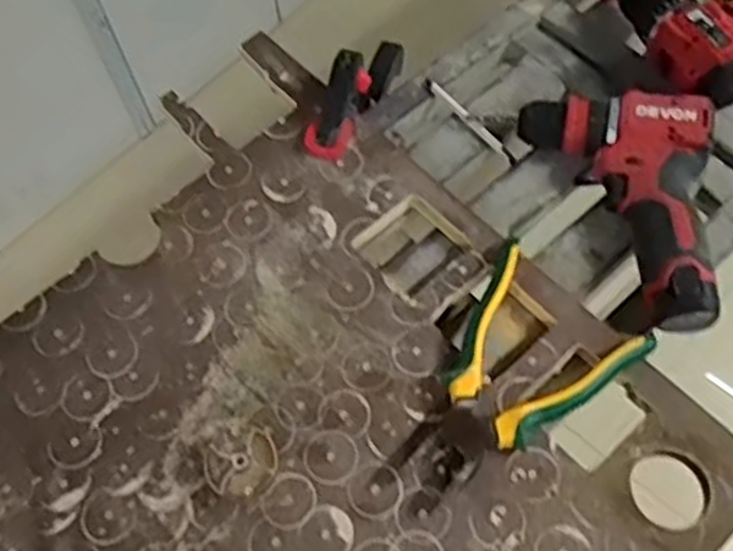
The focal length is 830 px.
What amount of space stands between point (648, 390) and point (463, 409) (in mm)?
129

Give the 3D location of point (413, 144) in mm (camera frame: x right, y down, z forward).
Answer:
(40, -110, 698)

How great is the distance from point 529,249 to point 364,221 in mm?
132

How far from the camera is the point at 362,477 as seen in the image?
1.800 feet

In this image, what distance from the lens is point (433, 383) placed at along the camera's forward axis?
576mm

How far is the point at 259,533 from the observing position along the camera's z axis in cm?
53.6

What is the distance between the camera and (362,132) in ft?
2.236

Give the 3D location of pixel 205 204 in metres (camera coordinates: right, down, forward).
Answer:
(-0.125, -0.055, 0.651)

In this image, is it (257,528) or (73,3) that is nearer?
(257,528)

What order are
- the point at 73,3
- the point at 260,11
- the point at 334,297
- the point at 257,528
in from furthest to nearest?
the point at 260,11 → the point at 73,3 → the point at 334,297 → the point at 257,528

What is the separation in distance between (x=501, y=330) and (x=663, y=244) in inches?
5.16

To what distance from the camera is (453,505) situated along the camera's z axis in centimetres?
52.7

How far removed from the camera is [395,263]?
0.657 meters

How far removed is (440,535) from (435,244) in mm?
225

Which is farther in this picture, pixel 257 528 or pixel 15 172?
pixel 15 172

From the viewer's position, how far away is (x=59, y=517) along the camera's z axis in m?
0.546

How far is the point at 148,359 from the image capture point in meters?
0.593

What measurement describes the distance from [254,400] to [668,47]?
0.425 m

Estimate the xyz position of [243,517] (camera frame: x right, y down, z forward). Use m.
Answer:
(-0.079, 0.156, 0.541)

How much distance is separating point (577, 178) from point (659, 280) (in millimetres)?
117

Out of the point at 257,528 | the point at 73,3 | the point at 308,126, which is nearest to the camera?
the point at 257,528

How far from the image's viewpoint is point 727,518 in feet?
1.708

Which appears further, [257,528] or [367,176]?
[367,176]
